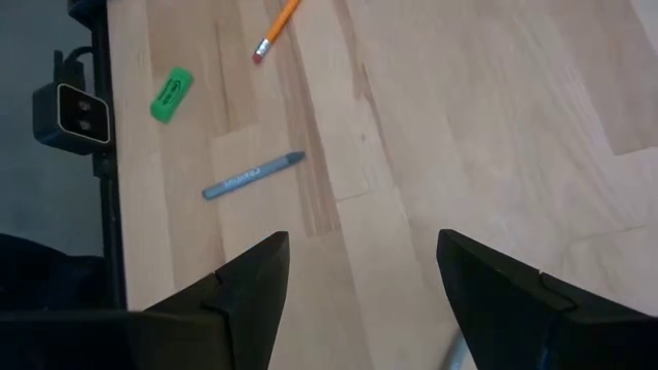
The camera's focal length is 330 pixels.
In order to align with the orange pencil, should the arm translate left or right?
left

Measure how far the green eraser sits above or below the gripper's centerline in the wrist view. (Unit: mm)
up 31 mm

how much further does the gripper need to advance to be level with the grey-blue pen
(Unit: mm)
150 mm

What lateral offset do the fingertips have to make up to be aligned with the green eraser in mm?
left 149 mm

